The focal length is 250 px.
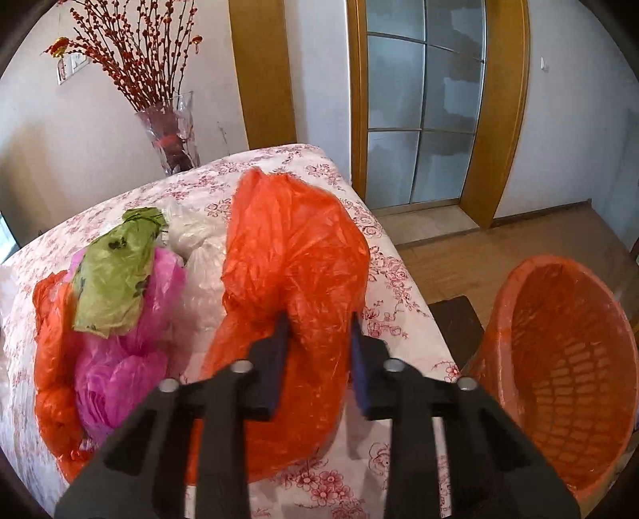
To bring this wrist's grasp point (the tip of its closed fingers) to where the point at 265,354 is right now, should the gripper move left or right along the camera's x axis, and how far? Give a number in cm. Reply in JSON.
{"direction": "left", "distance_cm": 2.0}

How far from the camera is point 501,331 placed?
14.5 cm

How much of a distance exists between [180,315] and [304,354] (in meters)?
0.101

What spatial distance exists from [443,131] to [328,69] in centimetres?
89.4

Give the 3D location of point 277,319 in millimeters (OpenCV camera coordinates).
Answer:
(-18, 26, 106)

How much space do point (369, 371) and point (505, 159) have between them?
1.546m

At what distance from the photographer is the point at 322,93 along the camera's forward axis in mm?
672

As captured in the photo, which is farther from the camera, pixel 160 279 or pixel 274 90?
pixel 274 90

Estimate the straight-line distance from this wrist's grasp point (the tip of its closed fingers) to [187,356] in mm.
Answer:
93

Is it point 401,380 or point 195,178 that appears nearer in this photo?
point 401,380

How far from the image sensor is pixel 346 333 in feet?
0.349

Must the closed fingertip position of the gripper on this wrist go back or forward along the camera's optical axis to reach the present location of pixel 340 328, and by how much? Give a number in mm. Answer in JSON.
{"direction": "back", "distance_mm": 24}

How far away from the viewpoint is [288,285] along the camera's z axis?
108 millimetres

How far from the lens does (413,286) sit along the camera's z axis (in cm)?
17.4

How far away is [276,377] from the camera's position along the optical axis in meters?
0.074

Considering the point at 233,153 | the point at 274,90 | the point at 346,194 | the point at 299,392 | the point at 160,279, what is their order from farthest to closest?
the point at 233,153 > the point at 274,90 > the point at 346,194 > the point at 160,279 > the point at 299,392

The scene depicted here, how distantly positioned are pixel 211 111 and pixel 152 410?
82.1 centimetres

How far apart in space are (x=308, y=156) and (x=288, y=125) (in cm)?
47.4

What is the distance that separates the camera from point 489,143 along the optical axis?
1.090m

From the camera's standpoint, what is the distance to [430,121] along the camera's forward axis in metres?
1.097

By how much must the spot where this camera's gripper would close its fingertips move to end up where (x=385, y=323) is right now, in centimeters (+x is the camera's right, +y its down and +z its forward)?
(4.3, 0.5, 2.4)

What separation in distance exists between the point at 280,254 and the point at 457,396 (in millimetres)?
92

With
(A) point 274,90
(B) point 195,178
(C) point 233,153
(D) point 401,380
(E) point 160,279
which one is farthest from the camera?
(C) point 233,153

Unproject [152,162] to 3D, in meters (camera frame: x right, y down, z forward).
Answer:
(-0.588, -0.349, 0.674)

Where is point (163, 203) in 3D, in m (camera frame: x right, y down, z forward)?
(-0.163, -0.061, 0.218)

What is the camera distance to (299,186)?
135mm

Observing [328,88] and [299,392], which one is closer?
[299,392]
